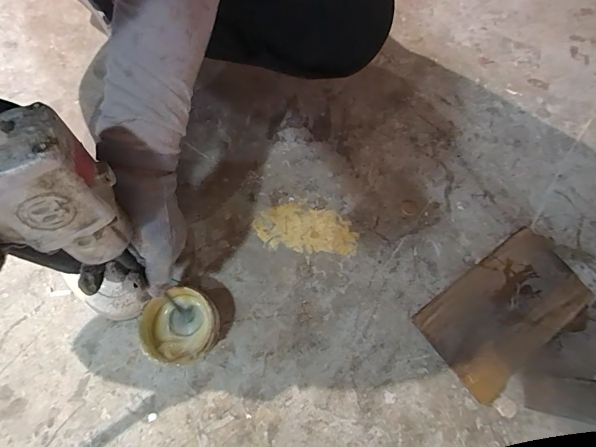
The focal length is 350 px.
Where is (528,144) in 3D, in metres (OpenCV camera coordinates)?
(0.331, -0.115, 0.531)

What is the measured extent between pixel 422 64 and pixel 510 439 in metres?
0.518

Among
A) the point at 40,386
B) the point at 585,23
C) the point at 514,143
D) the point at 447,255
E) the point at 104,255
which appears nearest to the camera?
the point at 104,255

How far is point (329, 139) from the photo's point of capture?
50.9cm

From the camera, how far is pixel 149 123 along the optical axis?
0.243 m

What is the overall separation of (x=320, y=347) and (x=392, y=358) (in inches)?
3.41

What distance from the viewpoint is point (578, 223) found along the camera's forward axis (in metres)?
0.507

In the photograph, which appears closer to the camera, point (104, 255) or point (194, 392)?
point (104, 255)

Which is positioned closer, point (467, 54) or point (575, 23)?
point (467, 54)

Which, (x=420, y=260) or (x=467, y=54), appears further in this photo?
(x=467, y=54)

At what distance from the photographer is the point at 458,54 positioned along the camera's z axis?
57.8 cm

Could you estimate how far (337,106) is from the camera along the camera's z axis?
52.9 cm

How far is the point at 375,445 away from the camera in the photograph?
1.281ft

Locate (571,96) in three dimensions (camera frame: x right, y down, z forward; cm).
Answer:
(42.2, -19.8, 57.6)

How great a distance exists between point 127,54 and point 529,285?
1.669ft

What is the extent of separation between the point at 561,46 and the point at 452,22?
185mm

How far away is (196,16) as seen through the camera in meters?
0.246

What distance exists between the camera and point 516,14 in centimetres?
62.5

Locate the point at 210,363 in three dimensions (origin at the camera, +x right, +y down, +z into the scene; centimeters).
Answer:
(-10.3, 16.3, 39.5)

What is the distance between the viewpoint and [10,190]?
156 millimetres

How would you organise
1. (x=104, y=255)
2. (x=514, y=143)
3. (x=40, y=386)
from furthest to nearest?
(x=514, y=143)
(x=40, y=386)
(x=104, y=255)

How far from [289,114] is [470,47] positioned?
32.3cm

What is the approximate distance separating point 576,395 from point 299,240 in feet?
1.036
